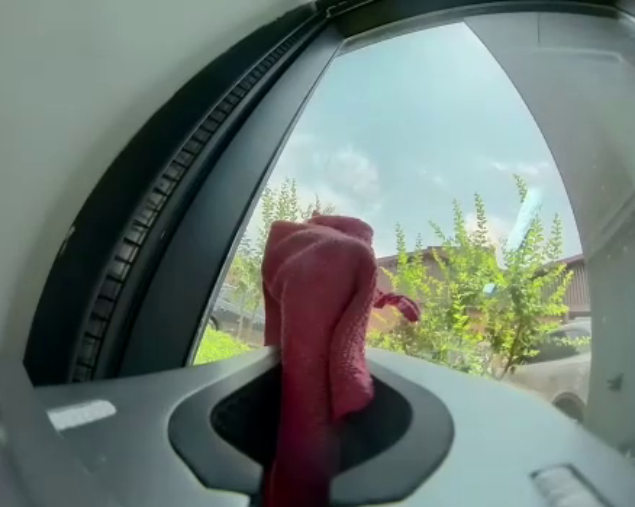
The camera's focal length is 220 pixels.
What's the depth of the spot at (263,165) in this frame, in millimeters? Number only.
233
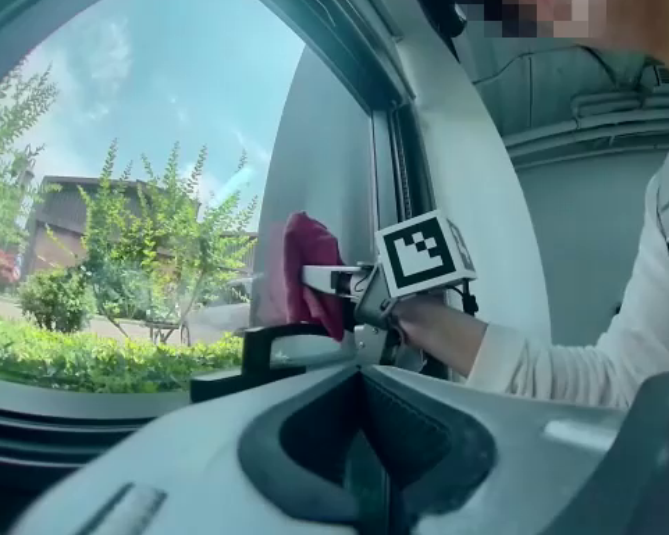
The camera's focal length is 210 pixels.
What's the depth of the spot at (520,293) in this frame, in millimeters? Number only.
342
